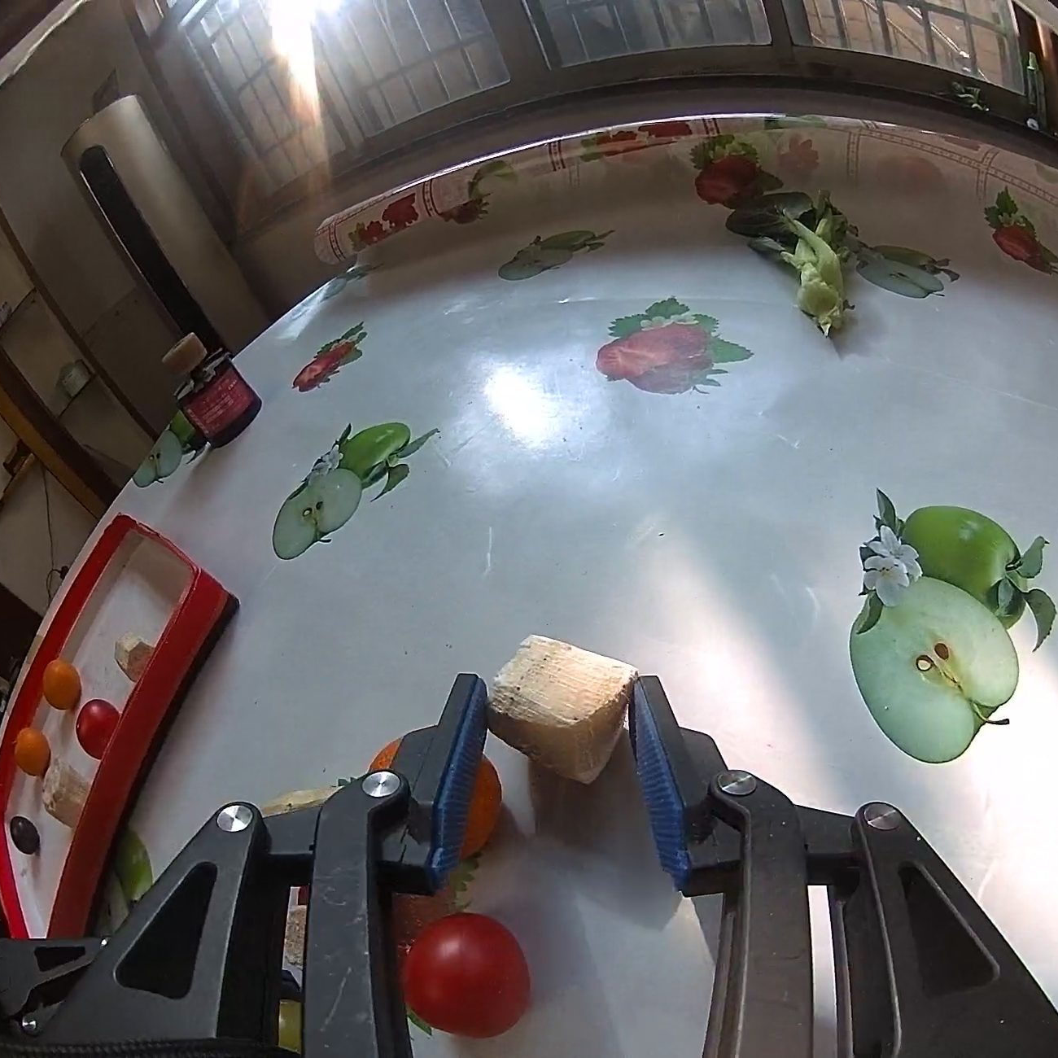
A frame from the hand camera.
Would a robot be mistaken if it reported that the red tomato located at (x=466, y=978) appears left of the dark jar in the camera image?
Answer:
yes
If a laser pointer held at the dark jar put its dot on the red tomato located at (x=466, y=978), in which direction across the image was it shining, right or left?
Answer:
right
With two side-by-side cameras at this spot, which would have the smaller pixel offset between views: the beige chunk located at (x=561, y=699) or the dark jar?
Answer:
the dark jar
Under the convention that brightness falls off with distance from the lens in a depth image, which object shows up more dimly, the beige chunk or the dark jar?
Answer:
the dark jar
